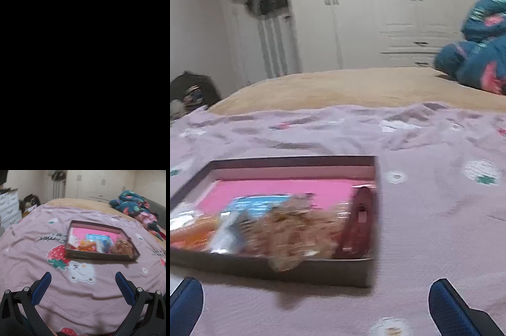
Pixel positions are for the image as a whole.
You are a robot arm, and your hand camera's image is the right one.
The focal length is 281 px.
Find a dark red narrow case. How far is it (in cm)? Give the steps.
Location: (359, 227)
Edge pixels: (345, 220), (373, 229)
Apparent span = sqrt((373 - 345)^2 + (229 - 220)^2) = 29 px
Real span: about 3.3 cm
Distance = focal length * real span / apparent span = 281 * 3.3 / 29 = 32.0 cm
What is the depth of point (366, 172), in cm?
44.0
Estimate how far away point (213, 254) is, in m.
0.283
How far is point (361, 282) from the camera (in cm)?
26.3
